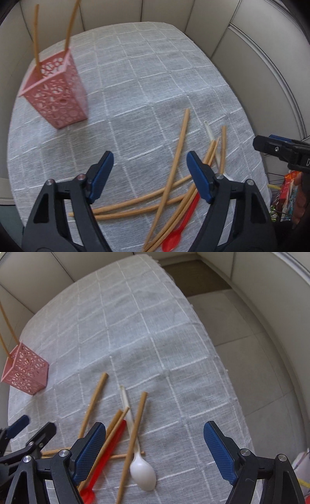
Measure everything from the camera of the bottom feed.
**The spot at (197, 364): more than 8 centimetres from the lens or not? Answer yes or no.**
yes

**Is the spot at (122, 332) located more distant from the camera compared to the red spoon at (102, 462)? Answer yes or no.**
yes

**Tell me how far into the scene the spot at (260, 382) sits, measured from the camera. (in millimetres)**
449

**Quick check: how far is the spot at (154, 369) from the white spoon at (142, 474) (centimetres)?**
14.5

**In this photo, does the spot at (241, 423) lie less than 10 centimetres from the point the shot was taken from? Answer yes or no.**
no

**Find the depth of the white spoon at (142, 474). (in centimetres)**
16.0

